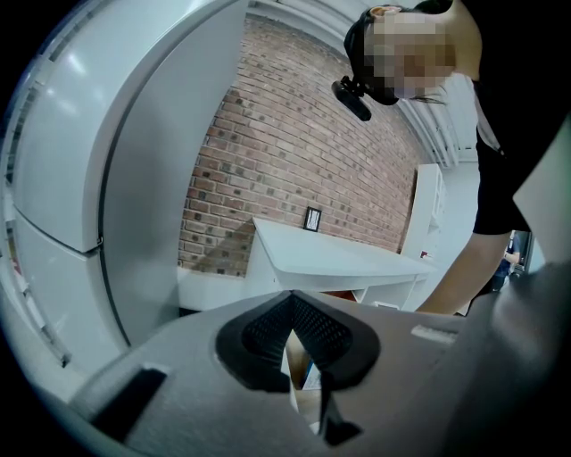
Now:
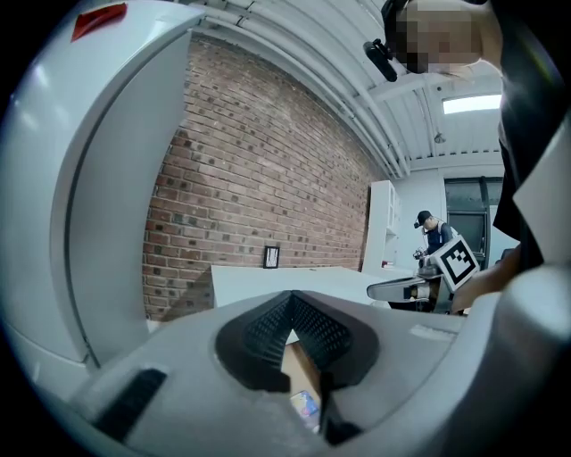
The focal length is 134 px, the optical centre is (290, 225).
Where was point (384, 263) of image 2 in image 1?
[423, 254]
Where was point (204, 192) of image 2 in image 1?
[253, 145]
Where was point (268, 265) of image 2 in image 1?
[308, 227]
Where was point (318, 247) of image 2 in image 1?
[360, 221]
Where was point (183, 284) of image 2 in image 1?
[222, 233]
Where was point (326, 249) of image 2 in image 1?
[367, 225]
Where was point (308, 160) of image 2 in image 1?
[355, 128]
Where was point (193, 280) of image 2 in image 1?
[232, 230]
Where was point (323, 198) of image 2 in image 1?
[369, 170]
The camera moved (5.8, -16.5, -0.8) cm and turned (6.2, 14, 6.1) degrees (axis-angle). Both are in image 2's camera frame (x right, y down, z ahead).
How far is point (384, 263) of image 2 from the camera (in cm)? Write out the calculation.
In image 1: (423, 254)
Lens distortion: too large to triangulate
Estimated depth ≈ 149.9 cm
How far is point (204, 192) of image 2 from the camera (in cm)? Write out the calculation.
In image 1: (253, 145)
Lens distortion: too large to triangulate
Estimated depth ≈ 66.0 cm
